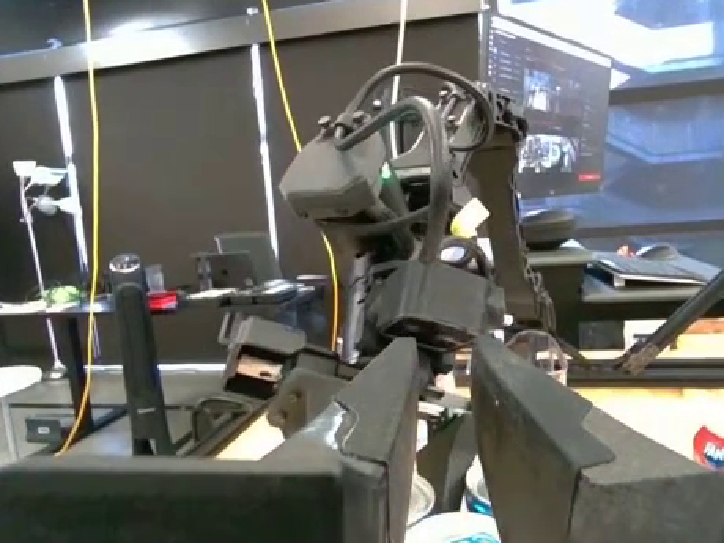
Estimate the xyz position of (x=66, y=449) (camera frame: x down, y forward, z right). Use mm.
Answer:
(861, 2498, -1425)

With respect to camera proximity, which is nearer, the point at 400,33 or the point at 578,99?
the point at 578,99

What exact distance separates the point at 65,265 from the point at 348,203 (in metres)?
3.854

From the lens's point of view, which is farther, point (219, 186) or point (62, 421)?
point (219, 186)

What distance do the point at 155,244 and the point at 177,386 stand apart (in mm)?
941

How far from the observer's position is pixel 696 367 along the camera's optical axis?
0.715 meters

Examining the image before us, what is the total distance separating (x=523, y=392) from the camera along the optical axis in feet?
0.248

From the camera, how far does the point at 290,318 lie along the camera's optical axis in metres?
2.714

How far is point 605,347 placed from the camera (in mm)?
1045

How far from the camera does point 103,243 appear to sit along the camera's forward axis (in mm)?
3516

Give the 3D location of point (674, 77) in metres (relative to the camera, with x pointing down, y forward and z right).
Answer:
(-1.107, 2.828, 1.786)

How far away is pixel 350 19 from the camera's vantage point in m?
2.973

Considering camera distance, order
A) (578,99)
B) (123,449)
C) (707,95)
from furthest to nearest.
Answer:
(707,95) > (123,449) > (578,99)

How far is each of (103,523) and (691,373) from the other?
2.695 feet

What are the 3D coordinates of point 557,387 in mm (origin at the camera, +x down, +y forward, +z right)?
(18, 78, 30)

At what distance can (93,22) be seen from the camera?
10.894ft

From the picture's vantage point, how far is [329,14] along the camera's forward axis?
117.85 inches

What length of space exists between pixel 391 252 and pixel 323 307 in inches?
104.02

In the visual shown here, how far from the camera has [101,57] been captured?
3.328 metres

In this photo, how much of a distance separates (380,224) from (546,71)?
3.520 feet

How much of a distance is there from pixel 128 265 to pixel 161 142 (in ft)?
5.207

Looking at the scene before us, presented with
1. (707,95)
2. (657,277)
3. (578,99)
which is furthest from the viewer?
(707,95)

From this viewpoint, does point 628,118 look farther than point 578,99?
Yes
